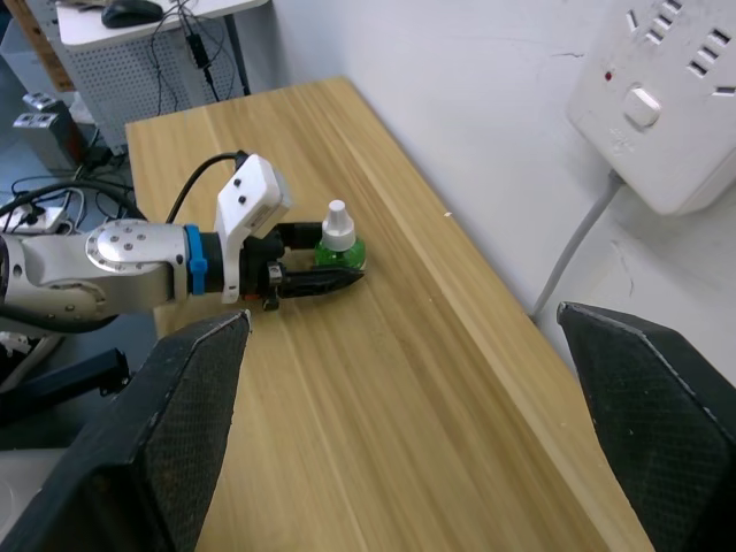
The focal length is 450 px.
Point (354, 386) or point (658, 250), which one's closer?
point (658, 250)
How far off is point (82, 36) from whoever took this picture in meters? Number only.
0.805
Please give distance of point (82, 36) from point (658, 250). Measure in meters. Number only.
0.984
